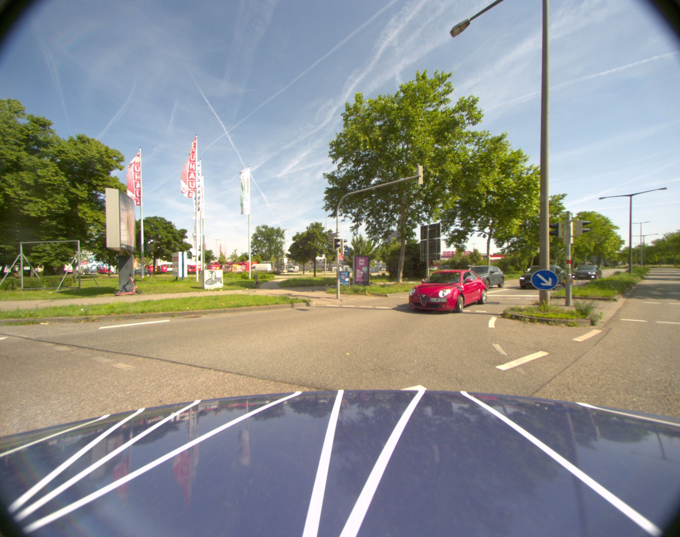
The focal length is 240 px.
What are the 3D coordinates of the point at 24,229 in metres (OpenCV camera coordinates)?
(-35.96, -4.76, 27.10)

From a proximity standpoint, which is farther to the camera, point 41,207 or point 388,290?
point 41,207

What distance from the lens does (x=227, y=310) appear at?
8718 millimetres

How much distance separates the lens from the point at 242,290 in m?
16.2

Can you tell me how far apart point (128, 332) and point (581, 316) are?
39.6ft

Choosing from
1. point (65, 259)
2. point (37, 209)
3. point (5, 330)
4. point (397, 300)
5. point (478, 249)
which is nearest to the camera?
point (5, 330)

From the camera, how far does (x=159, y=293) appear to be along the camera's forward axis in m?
14.0

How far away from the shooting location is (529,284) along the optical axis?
7.06m

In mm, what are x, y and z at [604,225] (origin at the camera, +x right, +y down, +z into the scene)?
(65174, -11383, 59115)

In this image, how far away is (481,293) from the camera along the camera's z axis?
9155 mm

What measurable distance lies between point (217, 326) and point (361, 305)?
6.00m

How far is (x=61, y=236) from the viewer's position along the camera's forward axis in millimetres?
28978

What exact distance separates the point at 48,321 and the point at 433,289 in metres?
12.2

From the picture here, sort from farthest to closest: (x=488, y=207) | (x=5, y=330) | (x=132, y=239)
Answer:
(x=488, y=207), (x=132, y=239), (x=5, y=330)

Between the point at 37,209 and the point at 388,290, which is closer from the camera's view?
the point at 388,290

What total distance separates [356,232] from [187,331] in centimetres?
1370

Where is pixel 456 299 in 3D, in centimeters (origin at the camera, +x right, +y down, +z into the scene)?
(377, 92, 784)

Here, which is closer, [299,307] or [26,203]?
[299,307]

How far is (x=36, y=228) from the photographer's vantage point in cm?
2747

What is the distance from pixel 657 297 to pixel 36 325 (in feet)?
81.9

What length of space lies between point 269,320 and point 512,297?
39.8 feet

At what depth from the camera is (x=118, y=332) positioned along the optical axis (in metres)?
6.53

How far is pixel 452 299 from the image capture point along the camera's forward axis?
7813mm
